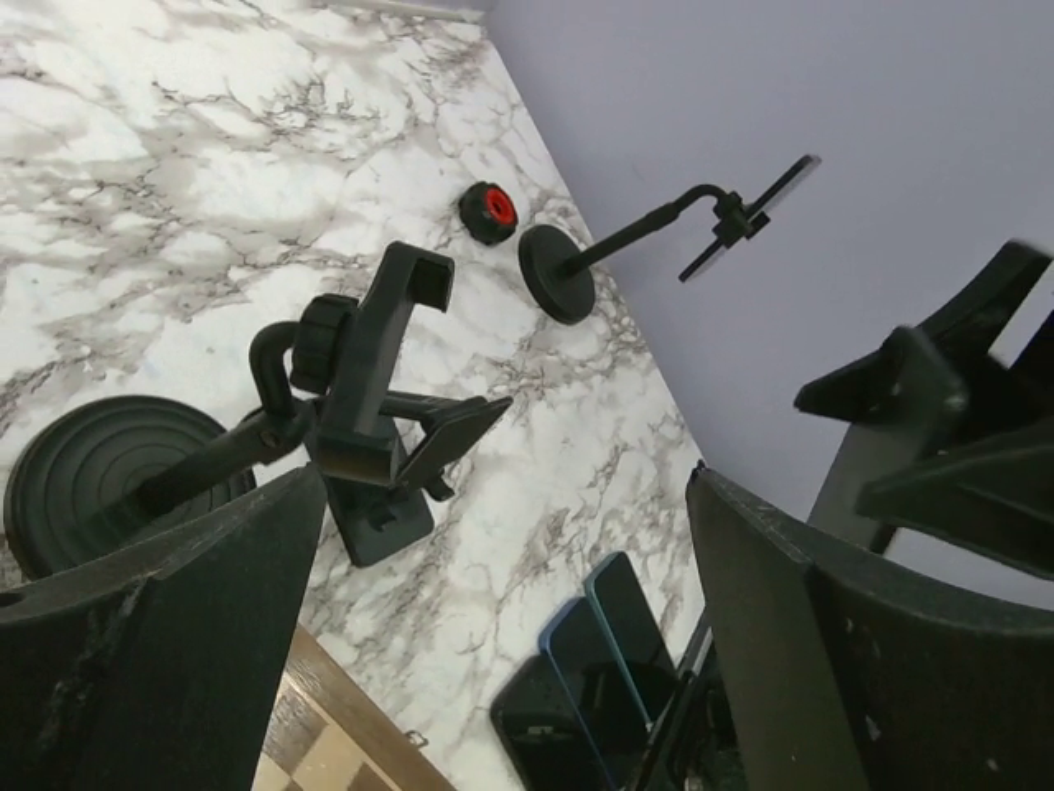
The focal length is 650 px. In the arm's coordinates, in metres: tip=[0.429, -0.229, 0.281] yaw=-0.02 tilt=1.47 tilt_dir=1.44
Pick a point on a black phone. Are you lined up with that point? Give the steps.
Black phone: at (536, 720)
Where the gripper would land if lowered vertically: (118, 638)
Gap right in the picture ≈ 0.289 m
Gap up in the picture ≈ -0.016 m
Picture right, in the arm's axes = (cos(yaw), sin(yaw)) = (cos(-0.02), sin(-0.02)) = (1.000, -0.020)
Picture up, in the arm's axes = (-sin(yaw), cos(yaw)) = (0.020, 1.000)
Move = gap right * picture right + gap up * picture up = 0.289 * (1.000, -0.020) + (-0.016) * (0.020, 1.000) = (0.289, -0.022) m
Goal = tip + move = (0.429, -0.229) + (0.289, -0.022) = (0.718, -0.251) m
Distance to move = sqrt(0.289^2 + (-0.022)^2) = 0.290 m
Lined up (within 0.02 m)? 0.290 >= 0.02, so no
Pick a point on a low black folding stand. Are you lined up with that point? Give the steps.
Low black folding stand: at (125, 468)
Where the gripper would land if lowered vertically: (118, 638)
Gap right in the picture ≈ -0.025 m
Gap up in the picture ≈ 0.074 m
Picture right, in the arm's axes = (cos(yaw), sin(yaw)) = (cos(-0.02), sin(-0.02)) = (1.000, -0.020)
Picture up, in the arm's axes = (-sin(yaw), cos(yaw)) = (0.020, 1.000)
Move = gap right * picture right + gap up * picture up = -0.025 * (1.000, -0.020) + 0.074 * (0.020, 1.000) = (-0.024, 0.074) m
Goal = tip + move = (0.429, -0.229) + (-0.024, 0.074) = (0.405, -0.155) m
Distance to move = sqrt((-0.024)^2 + 0.074^2) = 0.078 m
Lined up (within 0.02 m)? 0.078 >= 0.02, so no
